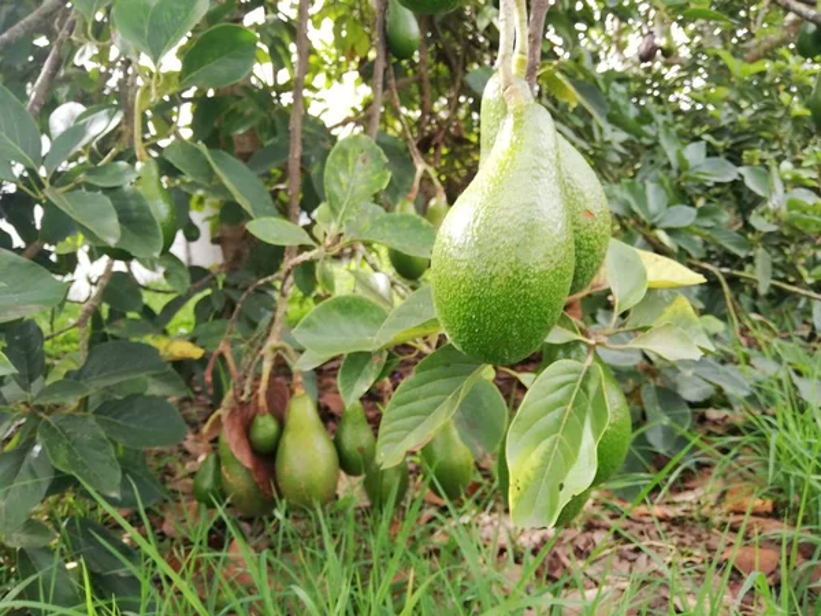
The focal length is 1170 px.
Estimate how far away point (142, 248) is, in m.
1.076
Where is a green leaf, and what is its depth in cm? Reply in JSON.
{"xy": [554, 441], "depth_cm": 76.9}
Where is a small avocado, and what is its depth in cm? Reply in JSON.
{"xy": [305, 456], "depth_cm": 118.1}
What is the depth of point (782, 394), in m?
1.551
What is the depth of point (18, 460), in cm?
118.6
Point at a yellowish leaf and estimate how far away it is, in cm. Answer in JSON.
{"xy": [668, 271], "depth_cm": 91.2}
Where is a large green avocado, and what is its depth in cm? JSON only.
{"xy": [508, 247], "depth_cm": 67.1}
